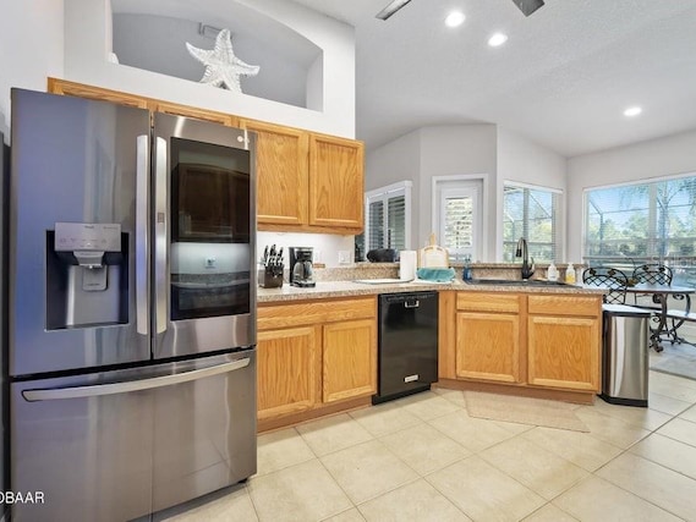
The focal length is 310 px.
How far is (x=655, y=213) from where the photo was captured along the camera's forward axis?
509cm

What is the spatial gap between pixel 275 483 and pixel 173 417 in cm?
64

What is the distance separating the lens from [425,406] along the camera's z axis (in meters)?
2.36

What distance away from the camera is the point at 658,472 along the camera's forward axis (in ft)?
5.52

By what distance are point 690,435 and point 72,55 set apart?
4595 millimetres

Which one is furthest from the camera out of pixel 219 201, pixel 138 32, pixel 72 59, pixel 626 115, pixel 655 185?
pixel 655 185

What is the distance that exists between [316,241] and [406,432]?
1596 mm

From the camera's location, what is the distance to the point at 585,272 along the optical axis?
501 cm

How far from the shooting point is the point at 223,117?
2127 mm

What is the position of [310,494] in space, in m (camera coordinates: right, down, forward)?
(-0.18, 1.12, 1.48)

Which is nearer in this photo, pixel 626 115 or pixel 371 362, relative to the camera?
pixel 371 362

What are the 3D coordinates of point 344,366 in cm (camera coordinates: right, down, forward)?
(-3, 73, 215)

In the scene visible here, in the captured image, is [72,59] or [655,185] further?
[655,185]

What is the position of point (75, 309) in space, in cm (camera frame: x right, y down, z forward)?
(-106, 19, 116)

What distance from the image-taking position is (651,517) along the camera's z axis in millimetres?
1396

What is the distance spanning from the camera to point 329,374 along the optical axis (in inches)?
82.1

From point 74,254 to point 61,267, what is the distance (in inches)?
3.2

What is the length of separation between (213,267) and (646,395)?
10.5 ft

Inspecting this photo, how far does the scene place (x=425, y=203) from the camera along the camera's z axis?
15.8 feet

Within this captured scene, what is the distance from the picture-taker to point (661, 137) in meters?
4.95

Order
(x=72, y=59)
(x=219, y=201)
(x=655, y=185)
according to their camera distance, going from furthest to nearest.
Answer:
(x=655, y=185)
(x=72, y=59)
(x=219, y=201)

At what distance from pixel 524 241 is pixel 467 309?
3.27ft

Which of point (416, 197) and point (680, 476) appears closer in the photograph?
point (680, 476)
